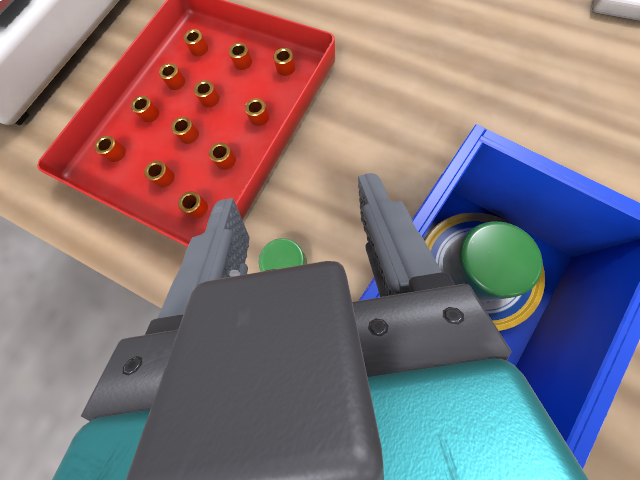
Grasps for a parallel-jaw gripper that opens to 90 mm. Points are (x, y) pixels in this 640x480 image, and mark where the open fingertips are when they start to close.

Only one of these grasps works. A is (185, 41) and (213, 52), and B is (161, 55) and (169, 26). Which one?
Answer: A

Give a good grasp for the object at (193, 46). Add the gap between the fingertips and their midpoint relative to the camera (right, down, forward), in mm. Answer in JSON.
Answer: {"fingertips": [[182, 55], [214, 40]], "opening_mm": 47, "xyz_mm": [-165, -261, 387]}

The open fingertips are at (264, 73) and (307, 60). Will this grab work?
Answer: Yes

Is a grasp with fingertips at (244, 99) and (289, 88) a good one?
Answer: No

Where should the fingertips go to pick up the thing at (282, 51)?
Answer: [[267, 70], [303, 62]]

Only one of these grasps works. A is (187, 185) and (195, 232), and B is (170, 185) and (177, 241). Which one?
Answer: A

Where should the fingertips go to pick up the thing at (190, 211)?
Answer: [[182, 223], [209, 191]]

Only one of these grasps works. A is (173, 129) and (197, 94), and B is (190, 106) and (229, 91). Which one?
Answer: B

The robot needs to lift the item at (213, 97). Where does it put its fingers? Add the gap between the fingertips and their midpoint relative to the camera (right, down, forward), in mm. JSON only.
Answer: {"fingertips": [[193, 106], [225, 88]], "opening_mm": 46, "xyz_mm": [-141, -181, 363]}

